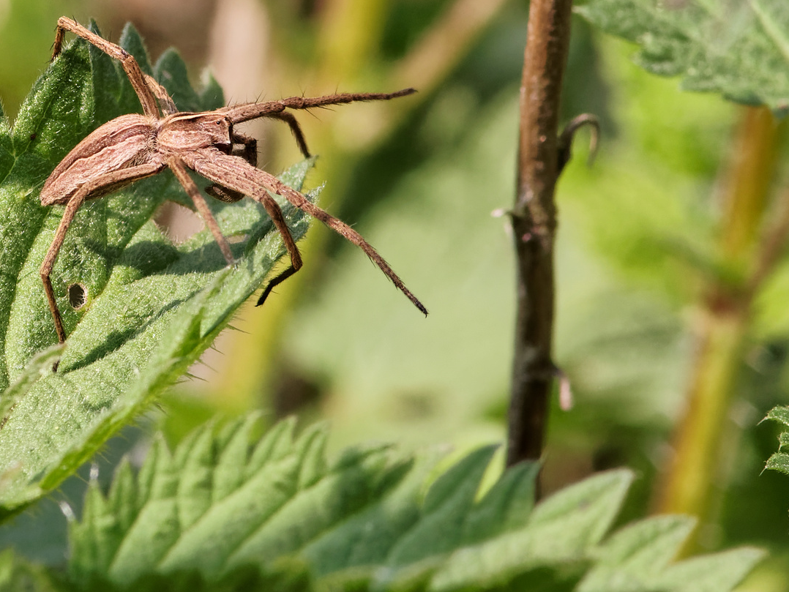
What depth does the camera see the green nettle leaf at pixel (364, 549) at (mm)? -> 76 millimeters.
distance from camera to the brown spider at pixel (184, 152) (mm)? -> 104 millimeters.
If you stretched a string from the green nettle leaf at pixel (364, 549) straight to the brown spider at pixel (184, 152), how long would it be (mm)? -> 37 millimeters.
